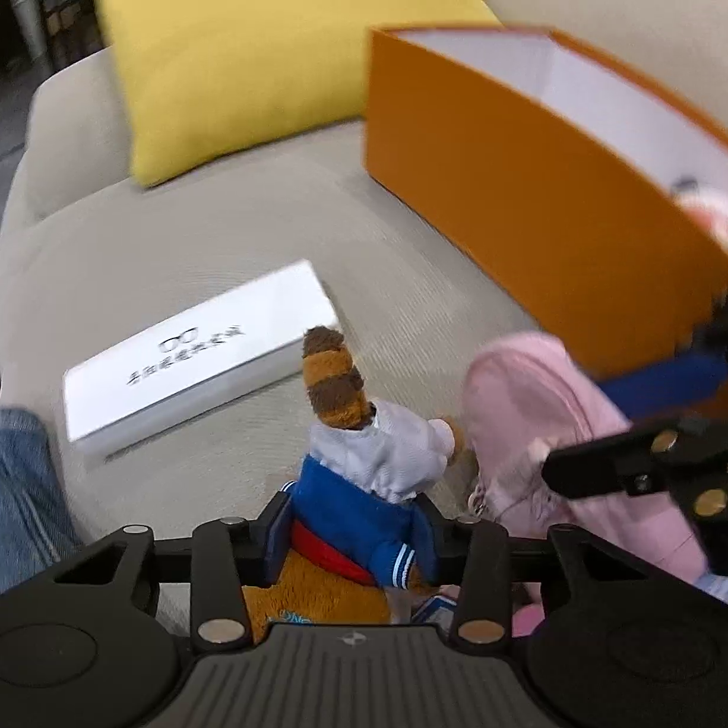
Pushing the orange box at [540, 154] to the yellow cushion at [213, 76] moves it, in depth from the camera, farther
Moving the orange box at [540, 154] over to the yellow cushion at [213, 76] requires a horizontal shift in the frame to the left.
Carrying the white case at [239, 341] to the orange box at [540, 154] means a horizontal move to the right in the frame.
